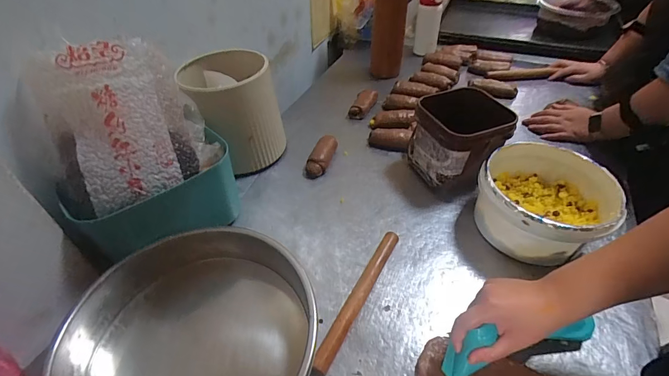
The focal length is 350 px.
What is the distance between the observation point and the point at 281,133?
2.544 feet

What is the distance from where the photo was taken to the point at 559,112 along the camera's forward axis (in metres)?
0.82

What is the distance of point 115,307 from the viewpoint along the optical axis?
514mm

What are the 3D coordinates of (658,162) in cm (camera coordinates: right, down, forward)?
(62.0, -4.8, 68.6)

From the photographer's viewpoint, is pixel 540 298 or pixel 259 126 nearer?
pixel 540 298

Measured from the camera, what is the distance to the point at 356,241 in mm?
618

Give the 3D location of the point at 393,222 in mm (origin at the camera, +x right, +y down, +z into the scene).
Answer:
(108, 65, 647)

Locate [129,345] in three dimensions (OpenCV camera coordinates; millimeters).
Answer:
(-320, 246, 534)

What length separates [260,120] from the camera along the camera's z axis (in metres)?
0.70

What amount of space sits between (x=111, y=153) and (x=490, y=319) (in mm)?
535

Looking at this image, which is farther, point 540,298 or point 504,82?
point 504,82

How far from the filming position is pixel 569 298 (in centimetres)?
39.0

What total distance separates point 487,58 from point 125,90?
3.227ft

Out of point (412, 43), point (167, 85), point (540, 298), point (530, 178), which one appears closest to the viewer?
point (540, 298)

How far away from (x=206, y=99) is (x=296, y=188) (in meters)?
0.24

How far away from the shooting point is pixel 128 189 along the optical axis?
19.47 inches

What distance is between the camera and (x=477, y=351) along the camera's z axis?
410mm

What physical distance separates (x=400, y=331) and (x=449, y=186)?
1.012 ft

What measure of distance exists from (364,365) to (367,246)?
19.4 cm

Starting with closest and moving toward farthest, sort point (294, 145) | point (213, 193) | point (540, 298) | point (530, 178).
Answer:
point (540, 298) < point (213, 193) < point (530, 178) < point (294, 145)

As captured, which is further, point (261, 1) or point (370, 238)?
point (261, 1)

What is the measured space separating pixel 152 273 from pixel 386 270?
0.38 m

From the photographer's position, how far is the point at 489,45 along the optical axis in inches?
44.11
